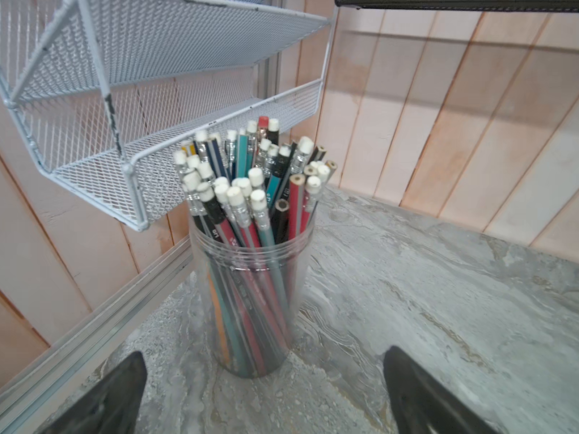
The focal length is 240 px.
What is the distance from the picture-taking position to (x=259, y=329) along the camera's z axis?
184 mm

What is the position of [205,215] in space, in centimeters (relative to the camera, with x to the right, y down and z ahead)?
(-4.4, 0.0, 12.1)

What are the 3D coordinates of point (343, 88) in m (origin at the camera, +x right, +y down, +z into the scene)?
(0.092, -0.211, 0.447)

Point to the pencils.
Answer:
[246, 176]

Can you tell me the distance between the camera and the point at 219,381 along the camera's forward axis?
0.207 metres

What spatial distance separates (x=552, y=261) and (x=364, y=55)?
0.398 m

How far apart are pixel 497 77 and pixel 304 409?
1.503 feet

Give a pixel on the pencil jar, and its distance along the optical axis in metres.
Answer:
(250, 301), 0.163 metres

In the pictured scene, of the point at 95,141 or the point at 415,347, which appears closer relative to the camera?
the point at 95,141

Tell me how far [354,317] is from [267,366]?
4.40 inches

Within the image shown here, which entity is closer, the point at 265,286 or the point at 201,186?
the point at 201,186

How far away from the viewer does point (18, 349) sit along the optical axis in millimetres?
217

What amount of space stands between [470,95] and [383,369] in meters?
0.433

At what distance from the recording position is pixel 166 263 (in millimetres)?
336

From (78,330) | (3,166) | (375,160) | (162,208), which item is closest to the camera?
(162,208)

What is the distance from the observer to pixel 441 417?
6.5 cm

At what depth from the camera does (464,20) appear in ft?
1.172

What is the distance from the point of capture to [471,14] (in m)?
0.352

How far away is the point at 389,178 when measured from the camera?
1.591ft
